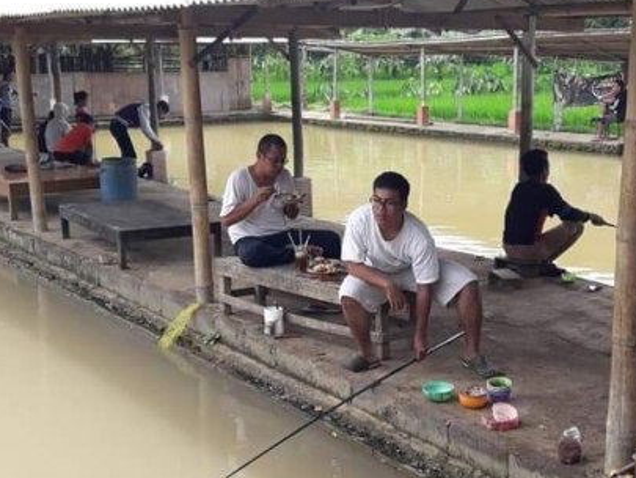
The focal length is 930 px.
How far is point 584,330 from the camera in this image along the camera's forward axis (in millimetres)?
5960

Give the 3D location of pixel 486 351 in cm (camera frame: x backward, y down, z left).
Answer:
(-566, 69, -104)

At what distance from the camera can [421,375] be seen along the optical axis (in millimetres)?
5334

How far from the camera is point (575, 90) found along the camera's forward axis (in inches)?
804

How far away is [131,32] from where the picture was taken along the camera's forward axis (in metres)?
9.46

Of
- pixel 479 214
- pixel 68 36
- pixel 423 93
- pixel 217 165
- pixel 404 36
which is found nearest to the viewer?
pixel 68 36

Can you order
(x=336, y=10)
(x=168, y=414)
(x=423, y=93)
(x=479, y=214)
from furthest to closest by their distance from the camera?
(x=423, y=93)
(x=479, y=214)
(x=336, y=10)
(x=168, y=414)

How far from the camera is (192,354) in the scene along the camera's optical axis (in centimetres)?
691

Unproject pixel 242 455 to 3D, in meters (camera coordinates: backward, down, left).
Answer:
(-5.35, 1.24, 0.43)

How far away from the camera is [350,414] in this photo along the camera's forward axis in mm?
5353

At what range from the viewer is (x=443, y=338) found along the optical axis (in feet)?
19.5

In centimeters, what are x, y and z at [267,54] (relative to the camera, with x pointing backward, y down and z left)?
(-3413, -675, 182)

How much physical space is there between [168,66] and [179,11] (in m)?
22.2

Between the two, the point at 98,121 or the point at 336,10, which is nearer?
the point at 336,10

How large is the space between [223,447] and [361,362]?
95 cm

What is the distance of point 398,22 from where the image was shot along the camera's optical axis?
8542mm

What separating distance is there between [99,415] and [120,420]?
17cm

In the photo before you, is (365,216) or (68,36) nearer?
(365,216)

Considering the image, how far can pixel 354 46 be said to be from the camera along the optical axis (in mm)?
23116

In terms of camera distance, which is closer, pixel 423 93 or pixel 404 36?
pixel 423 93

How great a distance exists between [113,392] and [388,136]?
17.1m

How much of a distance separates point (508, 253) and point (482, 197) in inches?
253

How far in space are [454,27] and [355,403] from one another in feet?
15.3
